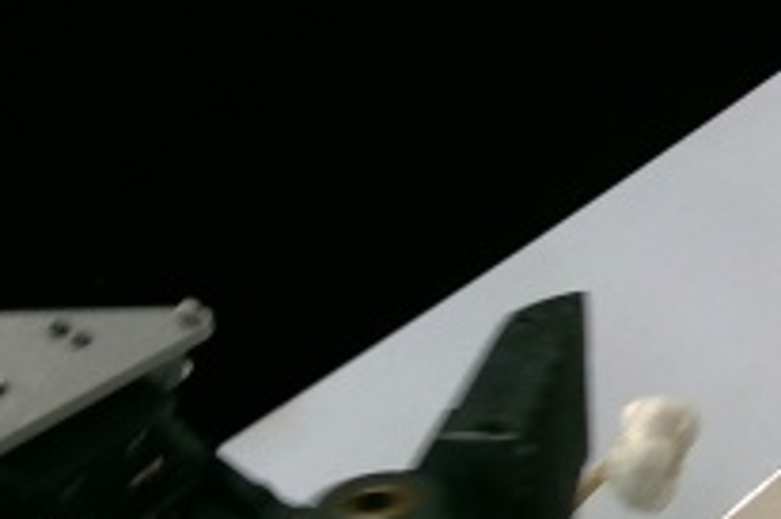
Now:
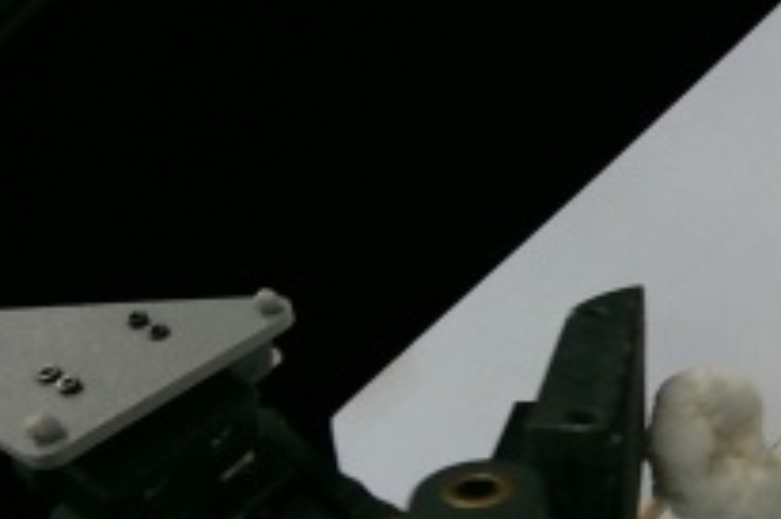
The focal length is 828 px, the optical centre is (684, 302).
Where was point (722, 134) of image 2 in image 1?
[642, 236]
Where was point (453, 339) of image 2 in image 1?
[342, 394]
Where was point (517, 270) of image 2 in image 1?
[419, 334]
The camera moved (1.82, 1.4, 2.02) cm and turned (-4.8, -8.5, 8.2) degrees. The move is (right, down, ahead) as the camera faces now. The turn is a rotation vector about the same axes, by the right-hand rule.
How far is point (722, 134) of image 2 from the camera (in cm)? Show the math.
Match in image 1: (642, 236)
Lens distortion: small
Without the rotation = (642, 236) rotated by (4.8, 8.5, -8.2) degrees = (751, 163)
Disparity in x = 751 − 722 = 29 px
Pixels from centre = 751 − 684 = 67 px
Depth = (focal length × move right − pixels from centre × move ahead) / disparity = (828 × 1.82 − 67 × 2.02) / 29 = (1506.96 − 135.34) / 29 = 1371.62 / 29 = 47.3 cm
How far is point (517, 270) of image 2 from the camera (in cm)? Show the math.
Match in image 1: (419, 334)
Lens distortion: small
Without the rotation = (419, 334) rotated by (4.8, 8.5, -8.2) degrees = (551, 292)
Disparity in x = 551 − 517 = 34 px
Pixels from centre = 551 − 684 = -133 px
Depth = (focal length × move right − pixels from centre × move ahead) / disparity = (828 × 1.82 − (-133) × 2.02) / 34 = (1506.96 − (-268.66)) / 34 = 1775.62 / 34 = 52.2 cm
